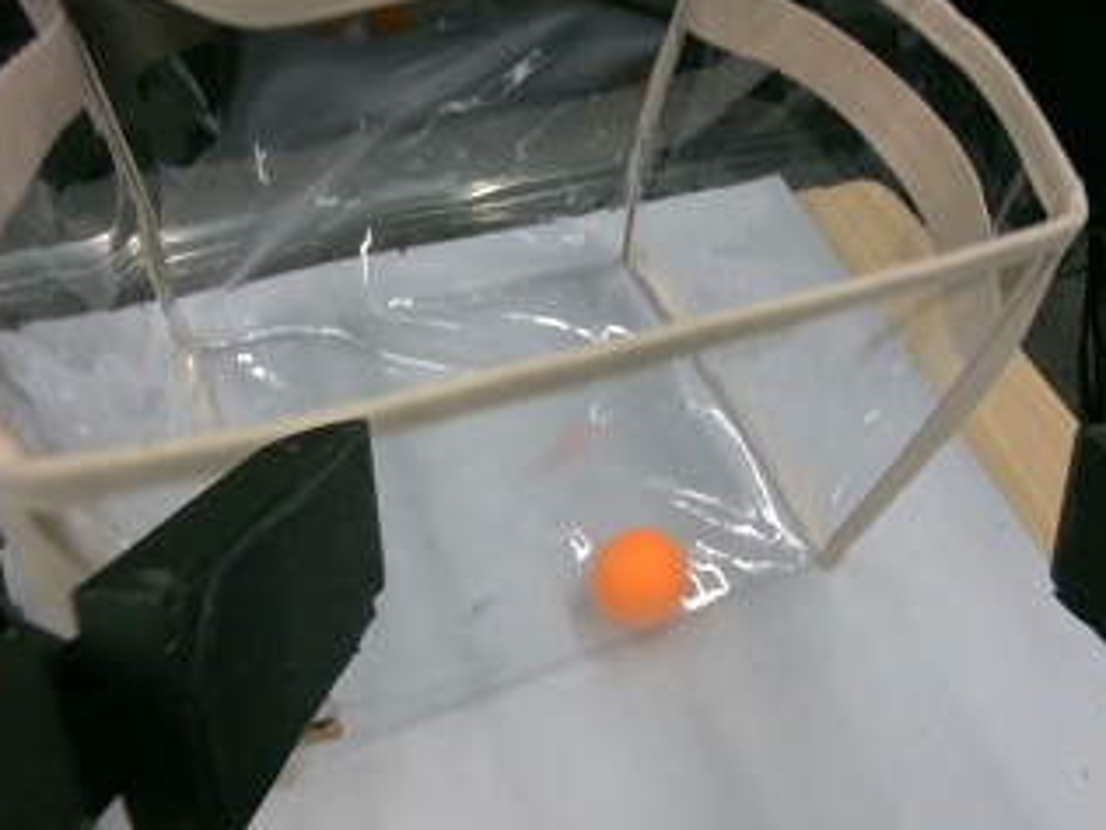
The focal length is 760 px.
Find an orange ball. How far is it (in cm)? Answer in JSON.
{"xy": [635, 583], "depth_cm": 31.0}
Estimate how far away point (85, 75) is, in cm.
23.2
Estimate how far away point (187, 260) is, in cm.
34.1
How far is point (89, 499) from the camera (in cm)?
11.1
